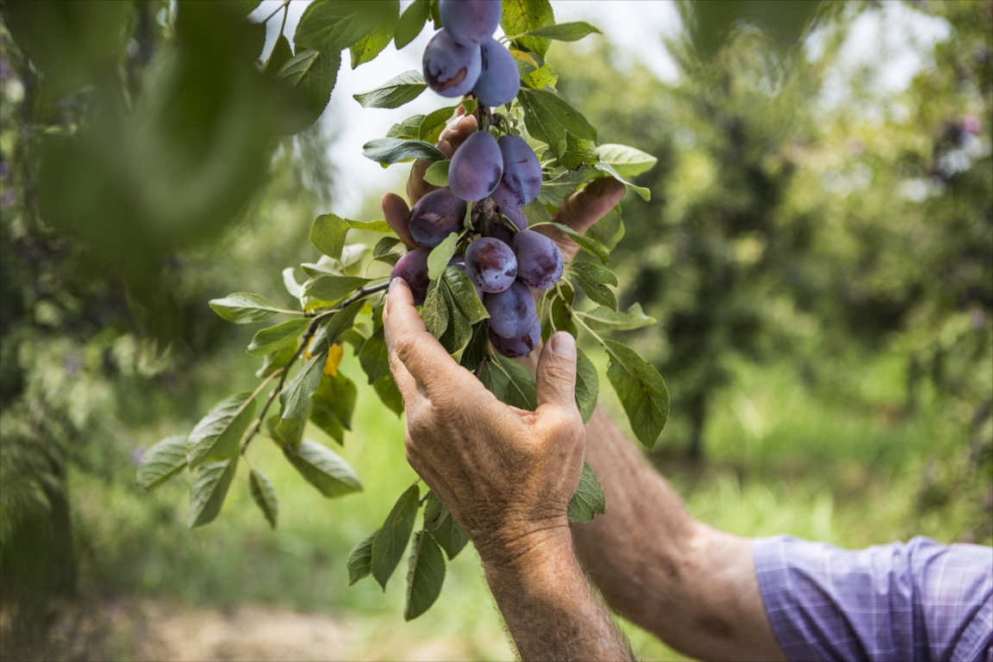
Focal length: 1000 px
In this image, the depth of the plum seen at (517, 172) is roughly 64.3 cm.
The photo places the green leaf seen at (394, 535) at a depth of 74.7 cm.
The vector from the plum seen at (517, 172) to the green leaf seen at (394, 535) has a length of 28.9 cm.
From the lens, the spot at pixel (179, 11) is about 39.0 cm away.
